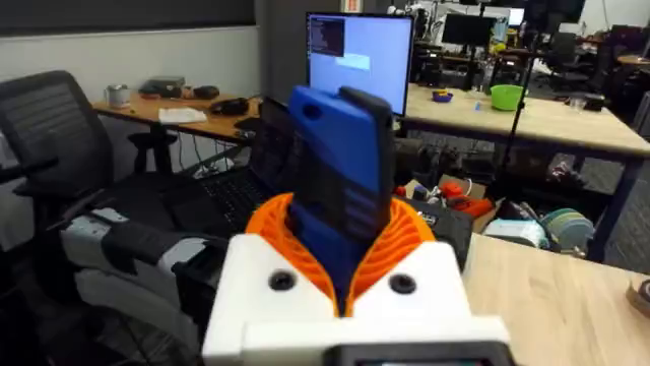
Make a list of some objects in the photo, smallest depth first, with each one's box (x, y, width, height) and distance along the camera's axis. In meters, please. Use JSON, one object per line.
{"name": "black laptop", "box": [164, 98, 138, 141], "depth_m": 0.946}
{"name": "orange power tool", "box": [441, 182, 54, 37], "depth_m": 1.121}
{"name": "computer monitor", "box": [307, 13, 106, 103], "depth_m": 1.461}
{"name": "black office chair", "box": [0, 71, 189, 158], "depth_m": 1.478}
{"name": "white paper", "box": [158, 108, 49, 16], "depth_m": 1.707}
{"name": "metal can", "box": [105, 84, 25, 25], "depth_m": 1.800}
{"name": "black headphones", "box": [209, 98, 40, 18], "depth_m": 1.811}
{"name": "green bowl", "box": [491, 84, 32, 27], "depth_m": 2.285}
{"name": "computer monitor", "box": [442, 14, 54, 33], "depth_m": 4.846}
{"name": "computer monitor", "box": [509, 8, 16, 18], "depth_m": 5.059}
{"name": "black office chair", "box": [587, 42, 27, 52], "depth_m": 5.077}
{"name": "black office chair", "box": [546, 33, 43, 57], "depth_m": 5.306}

